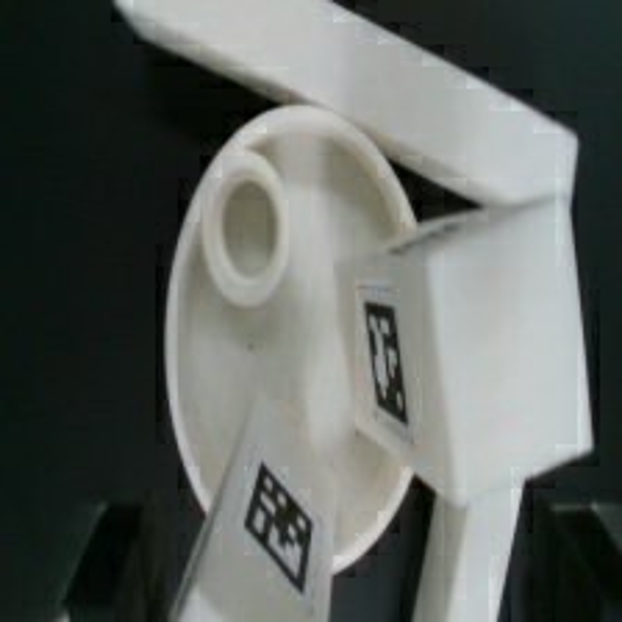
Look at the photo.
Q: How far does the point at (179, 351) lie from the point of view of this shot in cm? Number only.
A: 16.1
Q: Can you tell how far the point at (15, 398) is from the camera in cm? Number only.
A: 18.3
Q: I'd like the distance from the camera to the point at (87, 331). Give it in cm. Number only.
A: 18.4
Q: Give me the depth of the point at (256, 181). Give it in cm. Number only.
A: 16.5
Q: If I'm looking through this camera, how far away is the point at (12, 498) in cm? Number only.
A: 18.5
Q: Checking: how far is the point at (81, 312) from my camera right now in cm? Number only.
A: 18.3
